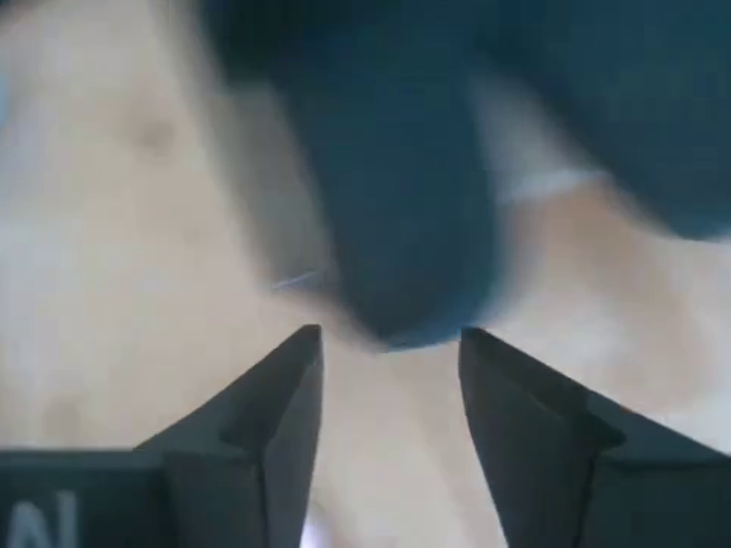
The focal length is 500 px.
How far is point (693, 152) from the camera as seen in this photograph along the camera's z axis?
16.9 cm

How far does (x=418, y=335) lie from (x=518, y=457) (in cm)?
8.4

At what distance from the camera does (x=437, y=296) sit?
165mm

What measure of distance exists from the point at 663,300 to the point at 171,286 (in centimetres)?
34.6

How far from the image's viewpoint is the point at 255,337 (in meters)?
0.360

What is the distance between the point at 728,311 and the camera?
318mm

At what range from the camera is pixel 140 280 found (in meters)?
0.381

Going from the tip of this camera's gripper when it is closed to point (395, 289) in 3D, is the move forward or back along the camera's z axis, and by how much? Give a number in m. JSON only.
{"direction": "forward", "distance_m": 0.059}

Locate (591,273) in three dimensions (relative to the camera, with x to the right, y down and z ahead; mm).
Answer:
(151, -1, 334)

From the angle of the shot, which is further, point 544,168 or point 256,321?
point 256,321

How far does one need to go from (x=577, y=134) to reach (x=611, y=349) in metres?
0.189

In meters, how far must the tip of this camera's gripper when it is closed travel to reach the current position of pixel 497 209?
0.079

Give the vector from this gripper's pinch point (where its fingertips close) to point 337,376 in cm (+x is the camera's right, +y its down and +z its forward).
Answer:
(-2.7, 5.3, 23.7)

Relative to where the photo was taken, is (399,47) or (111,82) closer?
(399,47)

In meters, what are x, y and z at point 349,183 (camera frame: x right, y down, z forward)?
(-0.006, -0.033, 0.180)

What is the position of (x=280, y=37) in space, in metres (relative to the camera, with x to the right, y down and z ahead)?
(-0.033, -0.093, 0.194)

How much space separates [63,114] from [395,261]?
39.4 centimetres

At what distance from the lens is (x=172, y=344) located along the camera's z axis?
0.367 m

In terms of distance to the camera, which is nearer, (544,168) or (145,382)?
(544,168)

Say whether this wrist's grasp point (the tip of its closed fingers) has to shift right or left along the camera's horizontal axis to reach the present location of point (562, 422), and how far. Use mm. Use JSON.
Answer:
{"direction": "right", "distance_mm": 19}

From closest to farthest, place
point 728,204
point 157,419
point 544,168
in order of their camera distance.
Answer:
point 728,204 < point 544,168 < point 157,419

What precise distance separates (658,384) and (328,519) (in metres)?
0.230

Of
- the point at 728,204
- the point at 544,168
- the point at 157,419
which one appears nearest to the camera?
the point at 728,204

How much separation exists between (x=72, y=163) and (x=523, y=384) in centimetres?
44.3

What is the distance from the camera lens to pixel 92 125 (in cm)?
41.5

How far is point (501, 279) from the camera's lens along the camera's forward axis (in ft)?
0.538

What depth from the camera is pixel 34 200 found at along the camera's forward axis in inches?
16.03
